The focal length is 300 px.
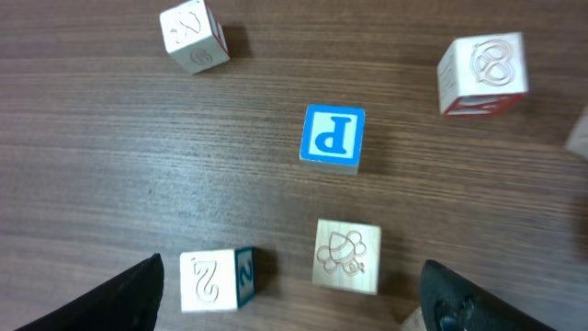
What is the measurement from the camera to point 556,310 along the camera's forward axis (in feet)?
0.47

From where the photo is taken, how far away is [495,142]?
0.16 metres

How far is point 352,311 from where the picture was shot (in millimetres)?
162

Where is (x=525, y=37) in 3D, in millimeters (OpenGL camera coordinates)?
(137, 74, -172)

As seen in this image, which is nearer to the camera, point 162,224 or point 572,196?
point 572,196

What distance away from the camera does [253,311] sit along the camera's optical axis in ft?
0.56

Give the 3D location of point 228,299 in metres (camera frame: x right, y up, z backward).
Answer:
(-0.031, -0.066, -0.146)

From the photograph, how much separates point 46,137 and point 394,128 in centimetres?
25.1

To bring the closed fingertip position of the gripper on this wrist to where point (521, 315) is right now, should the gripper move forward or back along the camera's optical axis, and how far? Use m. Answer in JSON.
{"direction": "back", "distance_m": 0.034}

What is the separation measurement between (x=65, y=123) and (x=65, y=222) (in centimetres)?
7.4

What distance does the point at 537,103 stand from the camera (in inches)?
6.44

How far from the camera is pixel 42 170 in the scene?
0.716ft

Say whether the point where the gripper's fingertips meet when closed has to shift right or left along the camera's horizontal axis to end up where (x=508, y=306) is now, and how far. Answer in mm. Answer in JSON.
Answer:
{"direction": "right", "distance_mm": 48}

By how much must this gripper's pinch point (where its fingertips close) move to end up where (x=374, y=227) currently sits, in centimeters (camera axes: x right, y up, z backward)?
(3.9, 0.5, -4.6)

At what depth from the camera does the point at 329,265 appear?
0.14 metres

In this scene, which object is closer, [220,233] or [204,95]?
[220,233]

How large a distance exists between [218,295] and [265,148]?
8.8cm

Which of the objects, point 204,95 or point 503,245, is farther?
point 204,95

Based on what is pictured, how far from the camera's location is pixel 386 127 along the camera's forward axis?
176 mm

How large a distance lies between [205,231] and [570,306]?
195mm

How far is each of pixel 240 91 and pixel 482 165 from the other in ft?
0.50

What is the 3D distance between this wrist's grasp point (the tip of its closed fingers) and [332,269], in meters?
0.05

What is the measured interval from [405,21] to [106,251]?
0.24 metres

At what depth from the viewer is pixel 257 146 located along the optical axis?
189 millimetres

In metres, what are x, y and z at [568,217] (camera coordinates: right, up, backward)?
(0.141, -0.027, -0.151)
